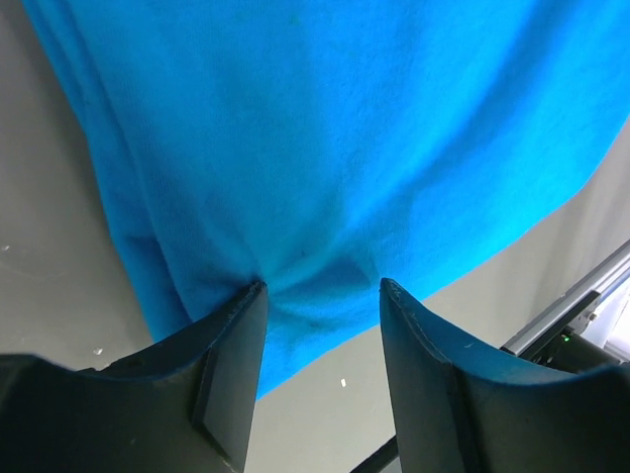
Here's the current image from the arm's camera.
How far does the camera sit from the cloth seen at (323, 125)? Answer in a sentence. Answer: The cloth seen at (323, 125) lies at roughly 12.4 cm from the camera.
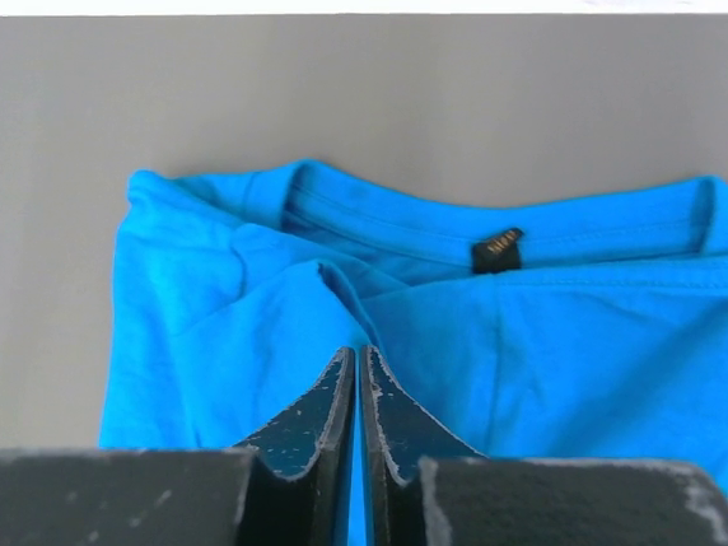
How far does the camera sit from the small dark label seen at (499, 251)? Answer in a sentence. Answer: The small dark label seen at (499, 251) lies at roughly 16.9 cm from the camera.
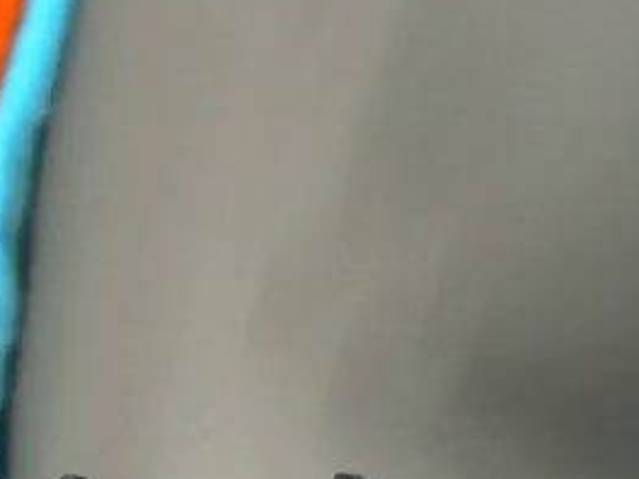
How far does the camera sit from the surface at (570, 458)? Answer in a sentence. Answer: The surface at (570, 458) lies at roughly 14.2 cm from the camera.
